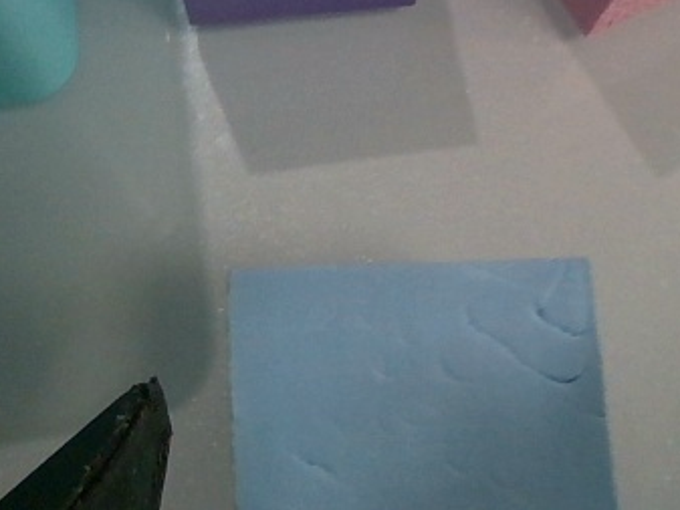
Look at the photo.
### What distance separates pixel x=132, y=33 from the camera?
It's 8.3in away.

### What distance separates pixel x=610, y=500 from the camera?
It's 4.8in away.

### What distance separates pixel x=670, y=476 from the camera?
It's 7.4in away.

